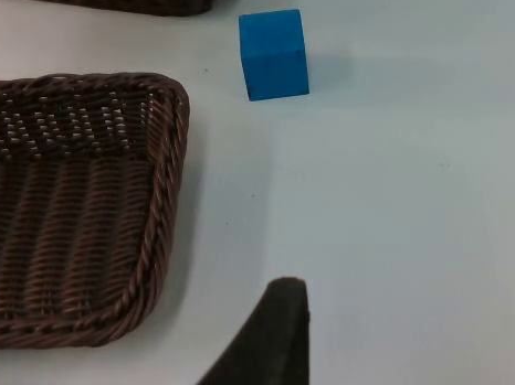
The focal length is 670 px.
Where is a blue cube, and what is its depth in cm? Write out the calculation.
Pixel: (274, 62)
Edge pixels: (267, 12), (278, 96)
Span in the image = sqrt((278 - 267)^2 + (96 - 12)^2) = 85 px
True span ≈ 6.6 cm
Distance = focal length * true span / span in the image = 670 * 6.6 / 85 = 52.0 cm
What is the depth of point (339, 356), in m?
0.40
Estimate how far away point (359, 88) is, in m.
0.54
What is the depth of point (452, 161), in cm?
48.9
